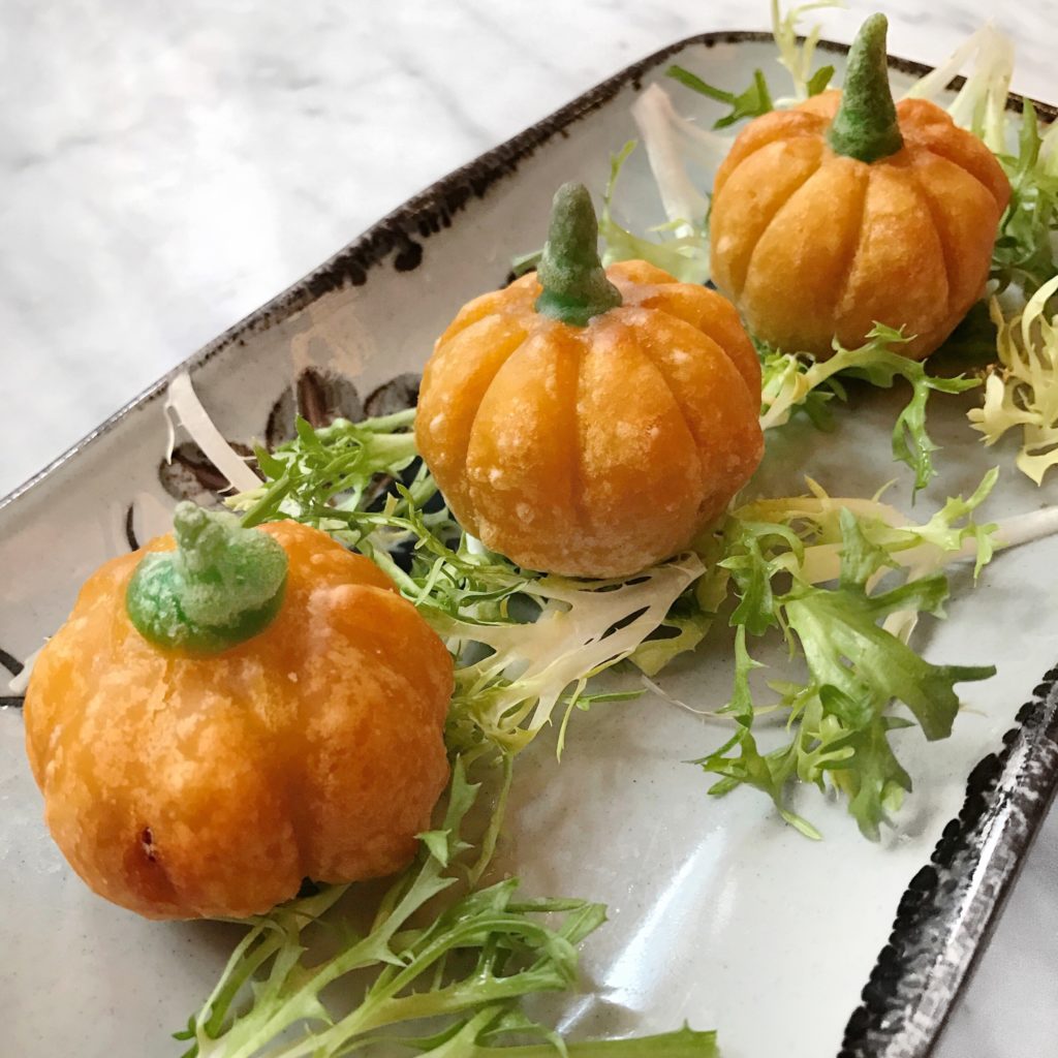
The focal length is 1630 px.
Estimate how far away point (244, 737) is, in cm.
19.8
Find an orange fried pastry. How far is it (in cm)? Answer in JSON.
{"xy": [238, 720], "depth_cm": 19.8}
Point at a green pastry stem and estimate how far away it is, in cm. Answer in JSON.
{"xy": [208, 585], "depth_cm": 19.4}
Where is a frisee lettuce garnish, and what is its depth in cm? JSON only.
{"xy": [842, 645], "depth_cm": 22.2}
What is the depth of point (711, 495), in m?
0.238
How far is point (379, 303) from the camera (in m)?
0.295
